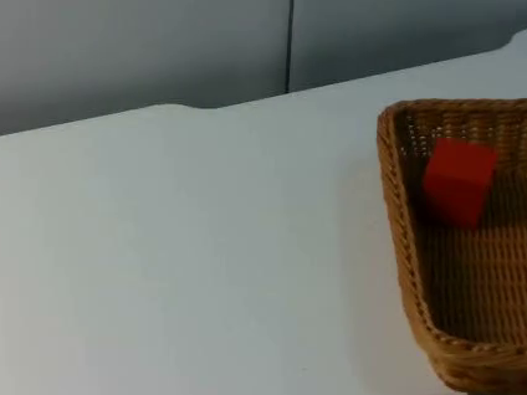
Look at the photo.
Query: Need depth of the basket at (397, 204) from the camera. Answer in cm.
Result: About 59.2 cm.
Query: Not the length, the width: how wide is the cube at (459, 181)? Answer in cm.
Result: About 5.1 cm.
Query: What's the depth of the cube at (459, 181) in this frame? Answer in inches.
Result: About 24.3 in.
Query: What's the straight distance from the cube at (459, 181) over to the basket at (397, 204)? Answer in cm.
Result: About 6.4 cm.
